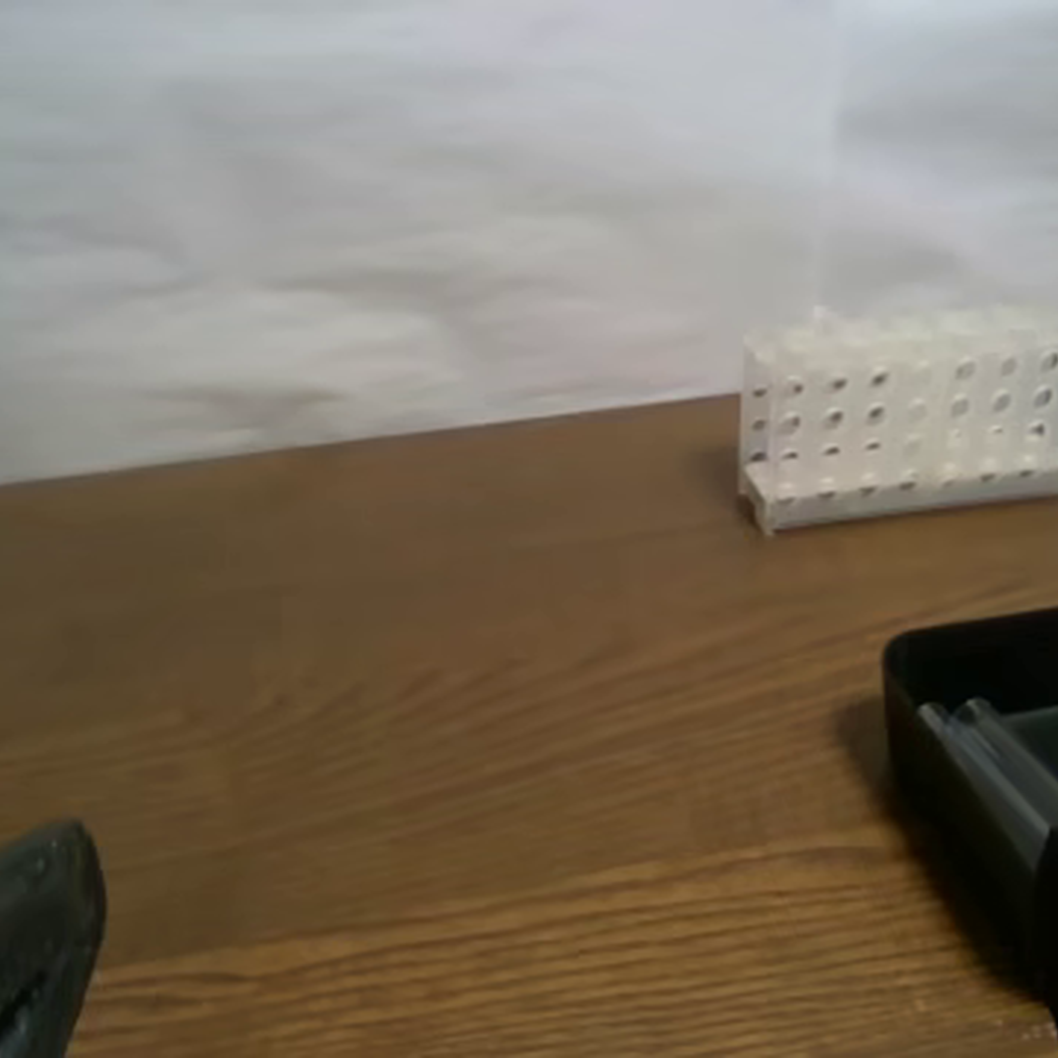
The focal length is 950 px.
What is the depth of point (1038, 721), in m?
0.357
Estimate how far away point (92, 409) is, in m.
0.595
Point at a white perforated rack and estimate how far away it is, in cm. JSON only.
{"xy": [909, 412], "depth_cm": 47.5}
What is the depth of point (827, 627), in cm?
42.1
